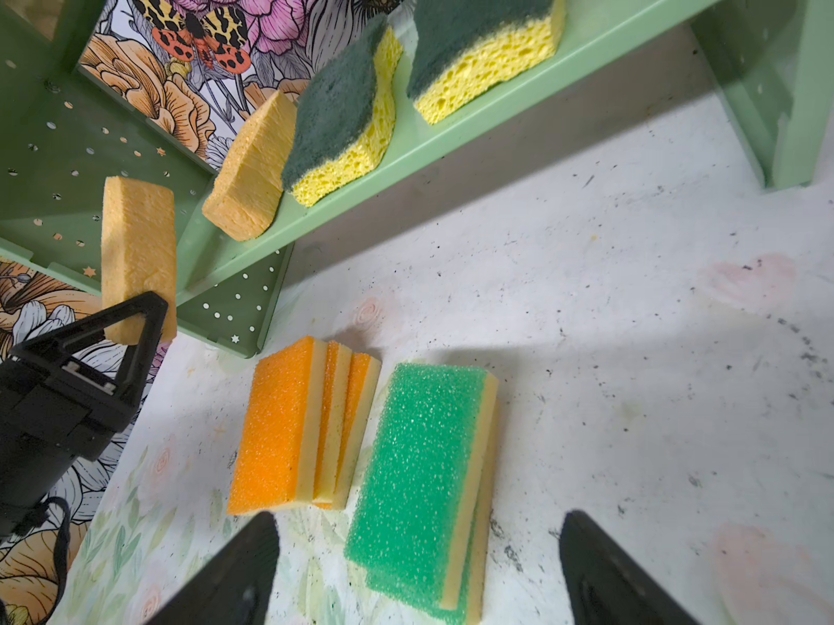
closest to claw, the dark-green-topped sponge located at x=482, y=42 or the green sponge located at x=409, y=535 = green sponge
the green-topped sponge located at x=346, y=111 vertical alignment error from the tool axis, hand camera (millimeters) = up by 101
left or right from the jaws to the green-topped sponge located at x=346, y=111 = left
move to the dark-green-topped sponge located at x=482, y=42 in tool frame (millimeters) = right by 28; up by 121; forward by 112
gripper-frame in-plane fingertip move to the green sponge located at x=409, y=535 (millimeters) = left by 3; down by 86
